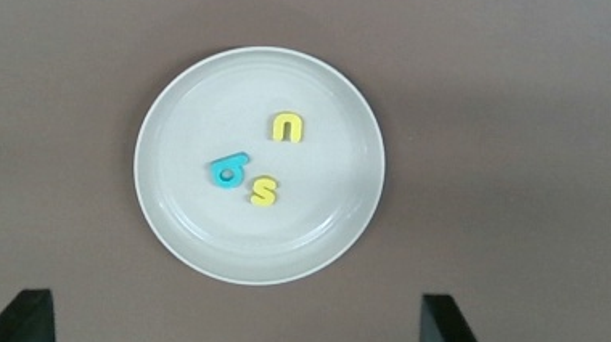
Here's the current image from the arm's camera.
- the plate - width: 197mm
